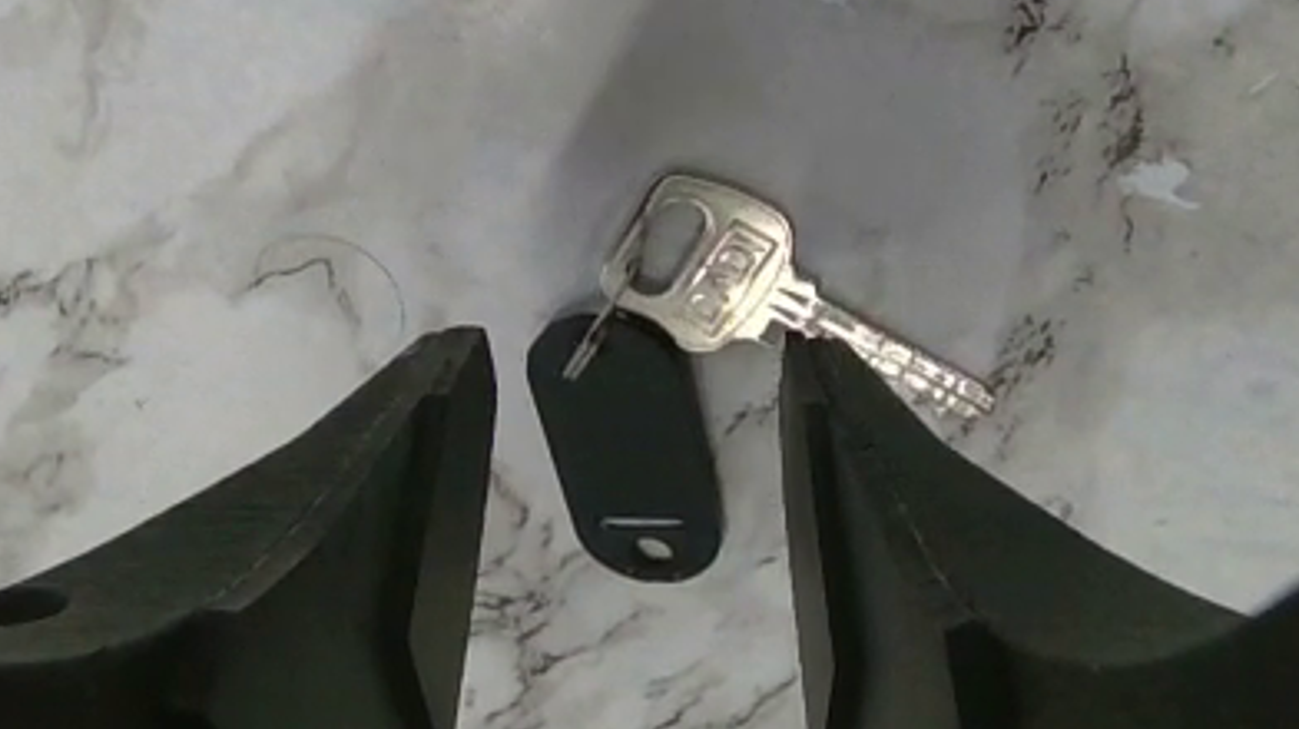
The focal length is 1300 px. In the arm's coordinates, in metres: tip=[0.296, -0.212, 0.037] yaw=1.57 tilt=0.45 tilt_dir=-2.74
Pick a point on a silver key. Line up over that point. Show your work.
Silver key: at (737, 283)
Spot straight below the gripper: (672, 273)
Offset right in the image ≈ 0.008 m
Offset up in the image ≈ -0.001 m
Image right, in the arm's axes = (cos(yaw), sin(yaw)) = (cos(1.57), sin(1.57)) = (0.001, 1.000)
Image up, in the arm's axes = (-sin(yaw), cos(yaw)) = (-1.000, 0.001)
Move = offset right × image right + offset up × image up = 0.008 × (0.001, 1.000) + (-0.001) × (-1.000, 0.001) = (0.001, 0.008) m
New position = tip + move = (0.296, -0.212) + (0.001, 0.008) = (0.297, -0.204) m
Distance to move = √(0.001² + 0.008²) = 0.008 m
Already lined up (within 0.02 m)? 0.008 < 0.02, so yes
